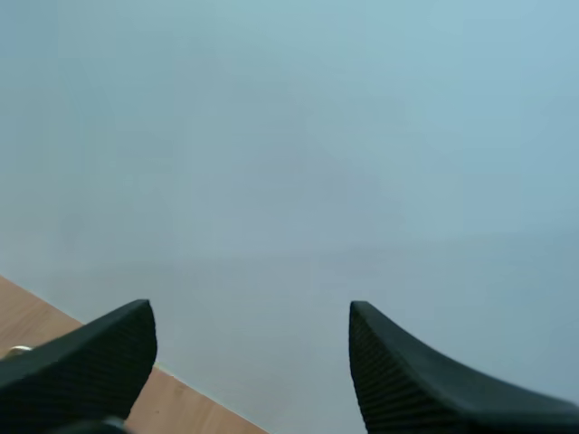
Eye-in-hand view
Depth comparison of the point at x=62, y=295 and the point at x=367, y=391: the farther is the point at x=62, y=295.
As the crow flies, the point at x=253, y=74 to the point at x=225, y=274 is 19.8 cm.
A straight line from the point at x=119, y=402 to the point at x=62, y=295 would be 46.9 cm long.
